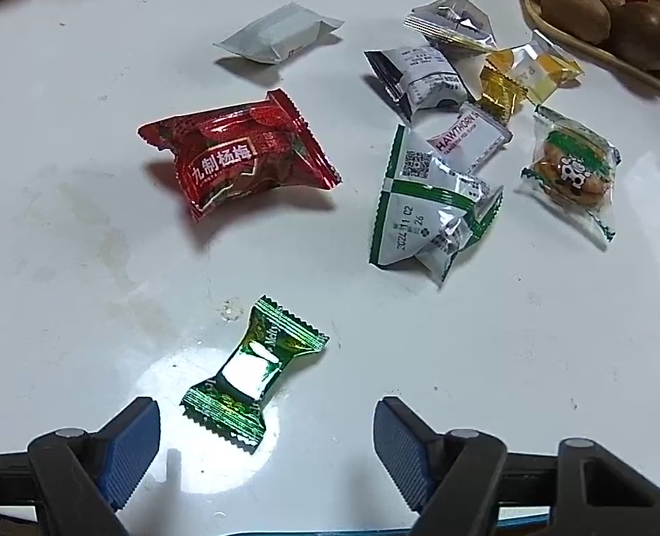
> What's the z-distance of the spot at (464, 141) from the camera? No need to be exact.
0.28 metres.
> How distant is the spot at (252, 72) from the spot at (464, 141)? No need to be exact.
0.13 metres.
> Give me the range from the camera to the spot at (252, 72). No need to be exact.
0.30 metres.
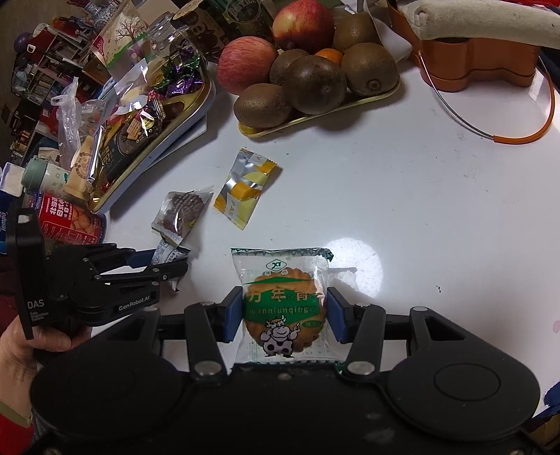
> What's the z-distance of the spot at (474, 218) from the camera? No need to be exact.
0.17 metres.
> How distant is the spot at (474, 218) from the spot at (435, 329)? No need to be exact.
0.15 metres.
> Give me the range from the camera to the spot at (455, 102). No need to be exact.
0.20 metres.
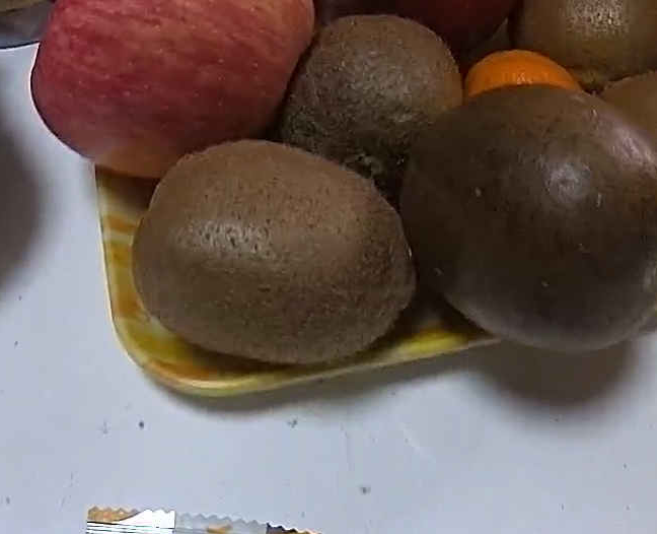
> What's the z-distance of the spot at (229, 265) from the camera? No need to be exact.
0.16 metres.
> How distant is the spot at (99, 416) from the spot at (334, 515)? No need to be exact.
0.07 metres.
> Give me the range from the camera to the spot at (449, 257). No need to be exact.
0.16 metres.
